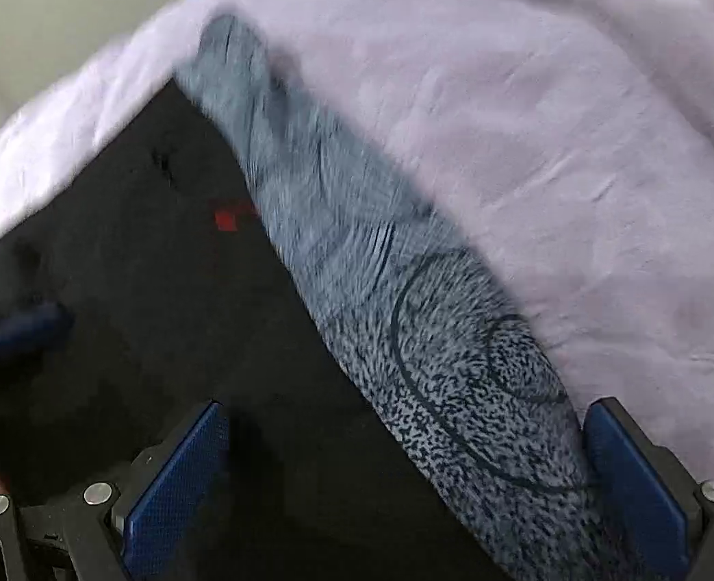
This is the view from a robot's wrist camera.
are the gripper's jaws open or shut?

wide open

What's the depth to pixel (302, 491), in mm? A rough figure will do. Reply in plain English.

The camera sees pixel (302, 491) at a depth of 113 millimeters.

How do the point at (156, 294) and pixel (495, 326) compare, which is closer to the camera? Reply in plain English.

Out of the point at (156, 294) and pixel (495, 326), closest to the camera is pixel (495, 326).

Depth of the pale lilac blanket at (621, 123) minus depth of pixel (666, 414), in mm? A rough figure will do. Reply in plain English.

The depth gap between pixel (666, 414) and the farther pale lilac blanket at (621, 123) is 49 millimeters.

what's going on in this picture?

a gripper with blue pads is held over a black cloth and a grey-blue patterned fabric, which are lying on a pale pinkish-lilac sheet.

